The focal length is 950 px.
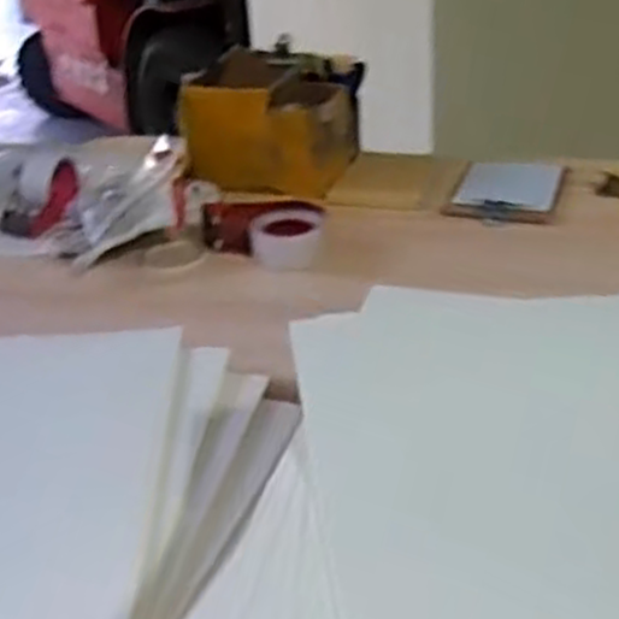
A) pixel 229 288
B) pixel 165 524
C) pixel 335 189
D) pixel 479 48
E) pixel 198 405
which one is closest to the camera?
pixel 165 524

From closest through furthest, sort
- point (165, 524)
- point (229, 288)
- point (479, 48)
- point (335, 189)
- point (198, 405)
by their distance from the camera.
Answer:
point (165, 524) < point (198, 405) < point (229, 288) < point (335, 189) < point (479, 48)

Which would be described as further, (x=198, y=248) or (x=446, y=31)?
(x=446, y=31)

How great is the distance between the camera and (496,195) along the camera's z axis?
1.284 meters

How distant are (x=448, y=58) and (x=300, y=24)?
0.551m

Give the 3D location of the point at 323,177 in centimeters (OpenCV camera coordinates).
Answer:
(2.0, -18.9, 135.5)

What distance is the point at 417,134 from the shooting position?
7.324ft

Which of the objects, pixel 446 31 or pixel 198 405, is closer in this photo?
pixel 198 405

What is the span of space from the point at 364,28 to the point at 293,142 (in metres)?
1.094

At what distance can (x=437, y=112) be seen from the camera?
7.057 ft

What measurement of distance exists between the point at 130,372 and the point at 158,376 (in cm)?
2.6

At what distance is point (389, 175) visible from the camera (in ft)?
4.597

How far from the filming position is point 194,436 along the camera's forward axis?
2.673 ft

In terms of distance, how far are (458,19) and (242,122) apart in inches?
36.73

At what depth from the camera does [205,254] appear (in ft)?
3.938

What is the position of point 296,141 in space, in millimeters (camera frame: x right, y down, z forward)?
(-17, -234, 1314)

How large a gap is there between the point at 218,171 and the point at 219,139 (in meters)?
0.048

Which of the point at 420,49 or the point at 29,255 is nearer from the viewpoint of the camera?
the point at 29,255

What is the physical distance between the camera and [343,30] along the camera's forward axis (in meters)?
2.348

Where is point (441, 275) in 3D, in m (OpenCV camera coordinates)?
(0.153, -0.040, 1.109)

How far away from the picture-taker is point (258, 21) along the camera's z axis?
8.630 feet

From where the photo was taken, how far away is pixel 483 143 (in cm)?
207.8

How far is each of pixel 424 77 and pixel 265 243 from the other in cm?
115.3
